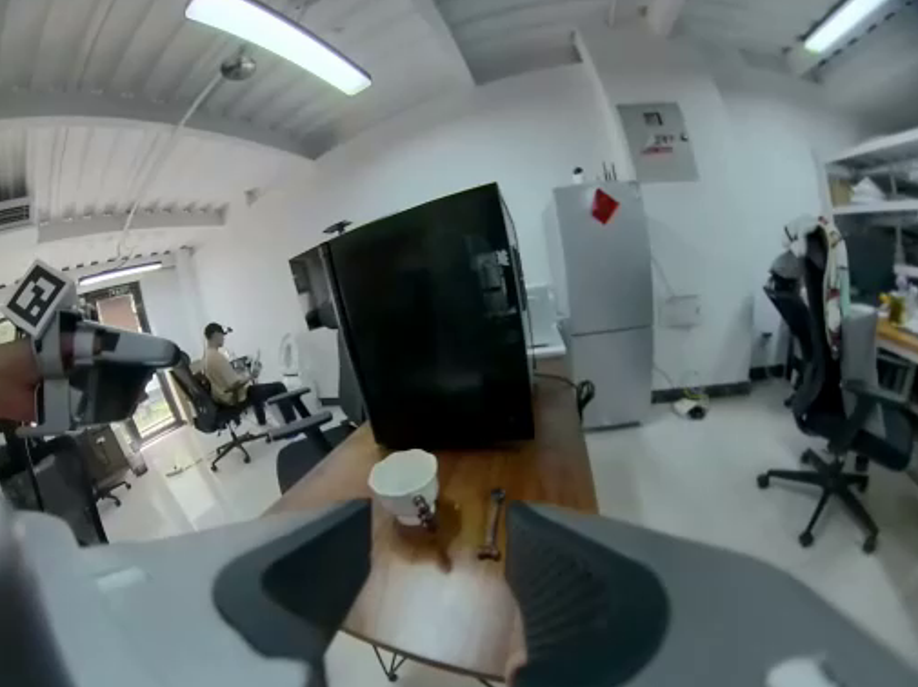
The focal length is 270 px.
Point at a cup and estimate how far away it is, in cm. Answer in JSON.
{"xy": [402, 482], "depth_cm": 42.7}
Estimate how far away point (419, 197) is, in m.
2.036
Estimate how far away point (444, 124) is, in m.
1.772
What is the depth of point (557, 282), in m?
1.626
